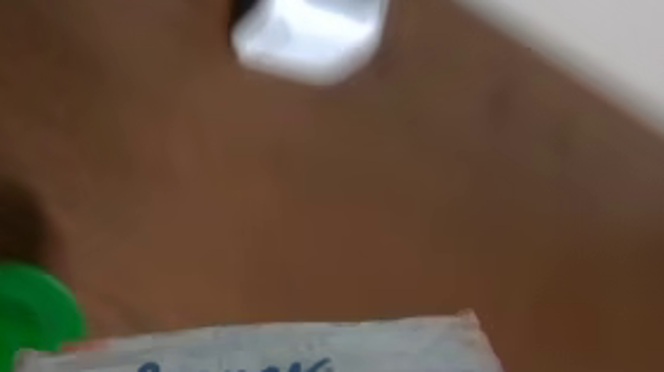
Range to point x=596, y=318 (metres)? 0.70 m
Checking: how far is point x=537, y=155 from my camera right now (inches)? 27 in
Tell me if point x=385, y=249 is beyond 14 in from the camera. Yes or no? Yes
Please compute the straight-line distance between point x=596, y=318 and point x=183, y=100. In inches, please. 17 in
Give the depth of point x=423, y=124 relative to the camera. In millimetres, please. 609 mm
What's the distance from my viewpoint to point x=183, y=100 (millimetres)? 471 mm
